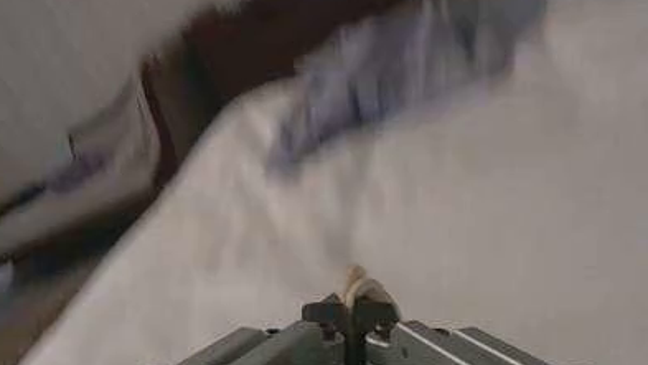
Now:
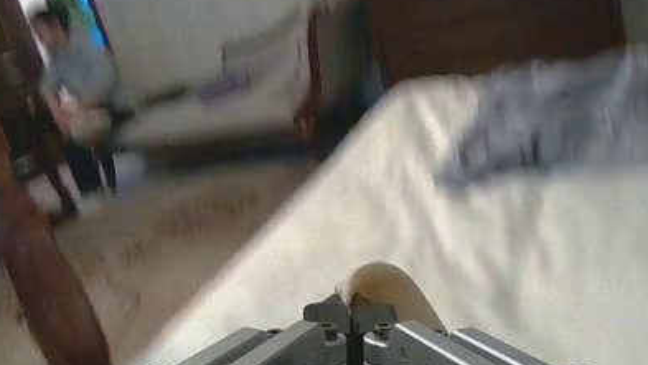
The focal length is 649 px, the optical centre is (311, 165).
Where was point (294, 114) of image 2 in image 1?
[152, 177]
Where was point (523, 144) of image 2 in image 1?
[343, 105]
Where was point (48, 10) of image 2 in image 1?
out of view
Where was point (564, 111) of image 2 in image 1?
[377, 61]
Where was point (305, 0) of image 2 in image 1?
[135, 60]
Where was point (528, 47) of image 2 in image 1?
hidden
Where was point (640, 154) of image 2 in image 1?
[457, 80]
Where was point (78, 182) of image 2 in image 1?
out of view
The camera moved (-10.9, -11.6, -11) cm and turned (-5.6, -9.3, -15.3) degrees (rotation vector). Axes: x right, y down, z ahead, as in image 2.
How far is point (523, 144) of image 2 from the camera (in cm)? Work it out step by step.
Match in image 1: (343, 105)
Lens distortion: small
Corrected for the turn = (343, 105) rotated by (5.6, 9.3, 15.3) degrees = (474, 64)
Disparity in y = 64 - 144 = -80 px
Pixels from centre = 64 - 165 = -101 px
Depth = (focal length * move down - pixels from centre * move ahead) / disparity = (649 * (-11.6) - (-101) * (-11)) / (-80) = (-7528.4 - 1111) / (-80) = -8639.4 / (-80) = 108.0 cm
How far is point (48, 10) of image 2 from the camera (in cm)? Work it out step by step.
Match in image 1: out of view, so can't triangulate
Depth by eye: about 363.3 cm
